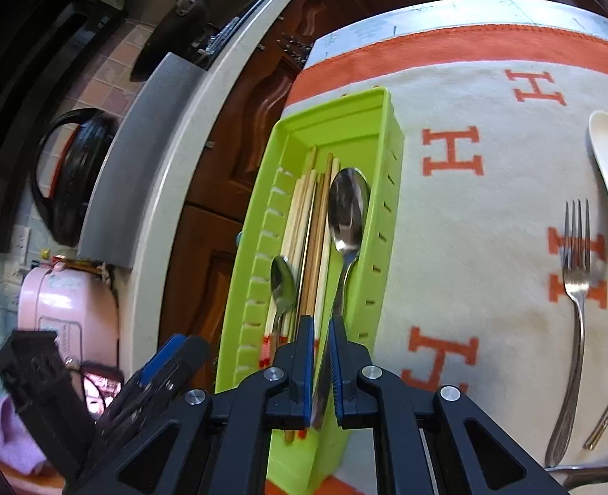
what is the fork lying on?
the white and orange tablecloth
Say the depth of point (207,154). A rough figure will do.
Approximately 34 cm
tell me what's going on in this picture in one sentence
a black gripper reaches over a green basket of chopsticks and spoons on a cloth-covered table in a kitchen, with a fork lying off to the right.
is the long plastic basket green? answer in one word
yes
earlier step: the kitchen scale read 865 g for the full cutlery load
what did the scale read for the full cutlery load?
865 g
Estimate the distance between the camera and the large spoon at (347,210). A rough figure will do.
Approximately 17 cm
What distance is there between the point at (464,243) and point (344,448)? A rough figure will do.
Approximately 17 cm
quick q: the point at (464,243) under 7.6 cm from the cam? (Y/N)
N
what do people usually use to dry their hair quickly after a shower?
a hair dryer
